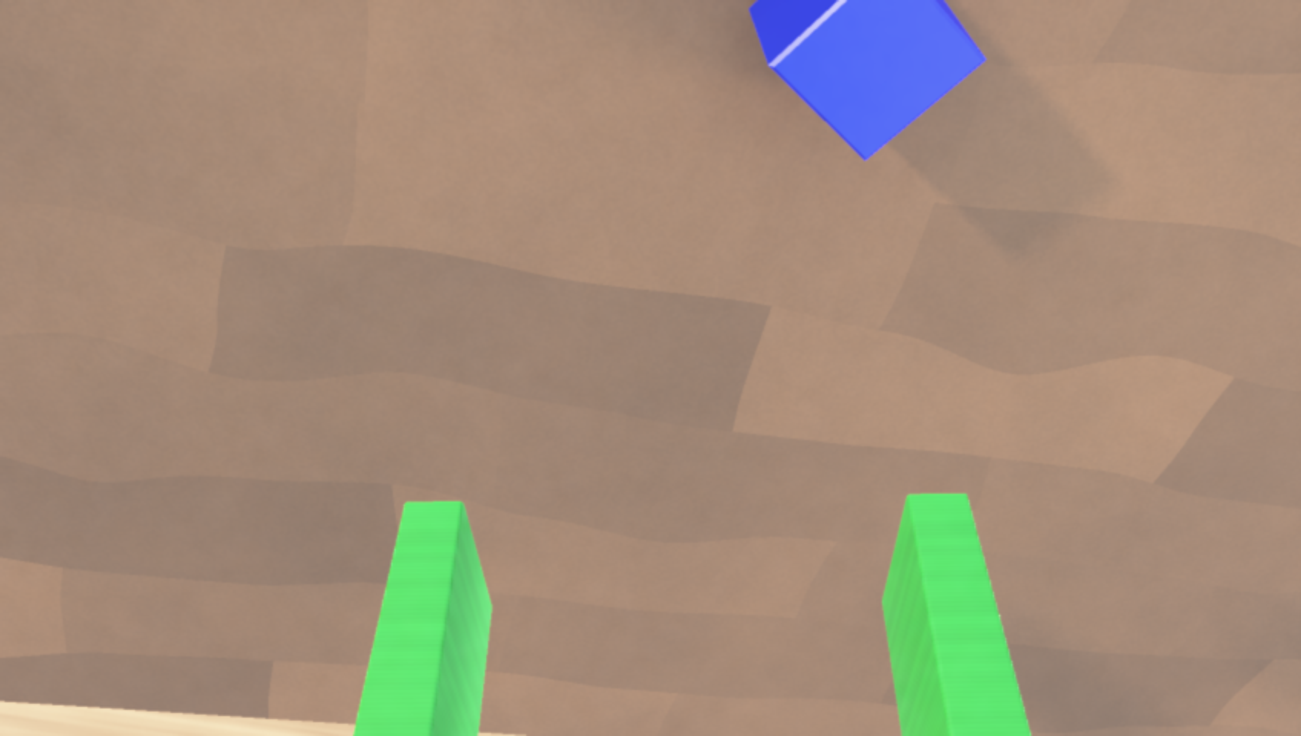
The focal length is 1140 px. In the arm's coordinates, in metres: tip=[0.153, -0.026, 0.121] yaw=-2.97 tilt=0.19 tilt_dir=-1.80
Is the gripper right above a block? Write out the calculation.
Block: pixel (866, 60)
Spot straight below the gripper: (649, 257)
Gap right in the image ≈ 0.027 m
Gap up in the image ≈ 0.040 m
Image right, in the arm's axes = (cos(yaw), sin(yaw)) = (cos(-2.97), sin(-2.97)) = (-0.985, -0.171)
Image up, in the arm's axes = (-sin(yaw), cos(yaw)) = (0.171, -0.985)
Move = gap right * image right + gap up * image up = 0.027 * (-0.985, -0.171) + 0.040 * (0.171, -0.985) = (-0.020, -0.044) m
New position = tip + move = (0.153, -0.026) + (-0.020, -0.044) = (0.133, -0.070) m
Length of the move = sqrt((-0.020)^2 + (-0.044)^2) = 0.048 m
Lined up (within 0.02 m)? 0.048 >= 0.02, so no
